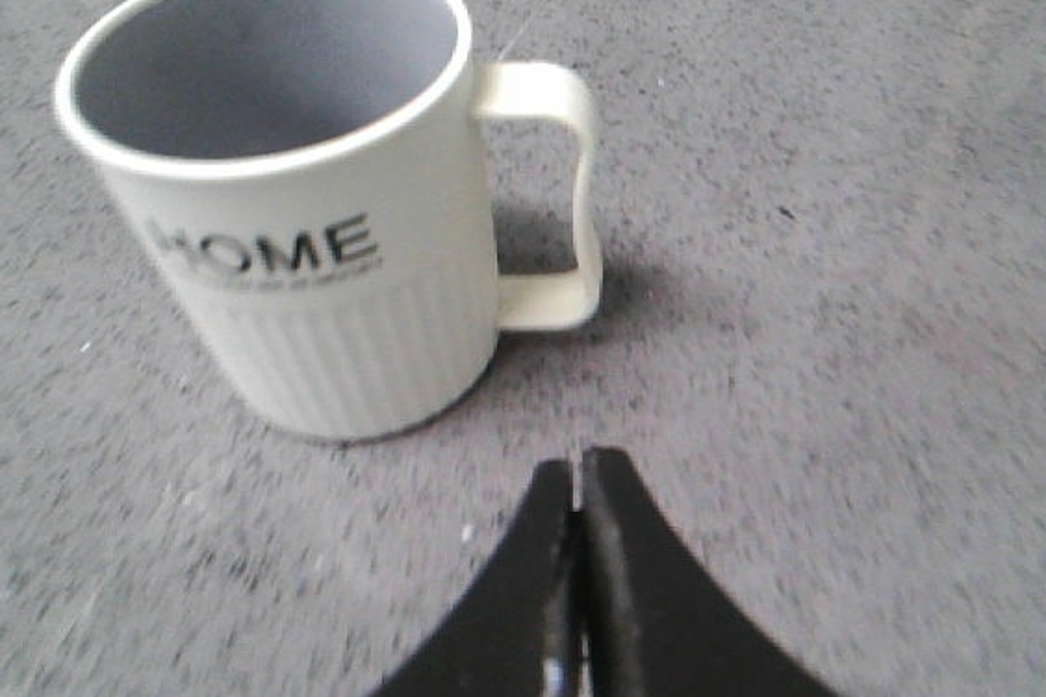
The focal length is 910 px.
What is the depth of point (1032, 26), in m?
0.35
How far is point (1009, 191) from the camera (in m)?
0.29
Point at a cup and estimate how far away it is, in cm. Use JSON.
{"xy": [275, 112], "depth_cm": 22.9}
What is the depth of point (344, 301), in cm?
19.0
